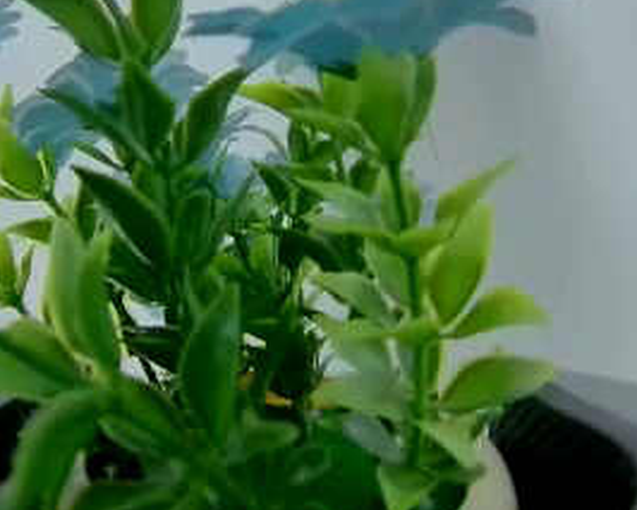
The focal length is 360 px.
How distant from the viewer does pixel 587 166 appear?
0.747ft

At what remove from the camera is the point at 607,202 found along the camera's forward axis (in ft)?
0.741

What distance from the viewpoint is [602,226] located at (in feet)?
0.757

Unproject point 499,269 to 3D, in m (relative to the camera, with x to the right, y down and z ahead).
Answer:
(0.140, 0.015, 0.273)

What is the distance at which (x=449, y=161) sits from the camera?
27.8 cm

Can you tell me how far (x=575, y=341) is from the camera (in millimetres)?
253

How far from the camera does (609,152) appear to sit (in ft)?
0.715

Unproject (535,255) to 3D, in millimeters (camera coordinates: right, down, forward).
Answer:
(165, 5, 259)

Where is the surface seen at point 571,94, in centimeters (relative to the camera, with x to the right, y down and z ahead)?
(19.0, -10.9, 22.2)

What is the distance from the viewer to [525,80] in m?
0.235

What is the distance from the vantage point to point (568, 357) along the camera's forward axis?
0.847 feet

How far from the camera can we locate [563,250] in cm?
24.8

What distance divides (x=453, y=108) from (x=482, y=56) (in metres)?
0.049
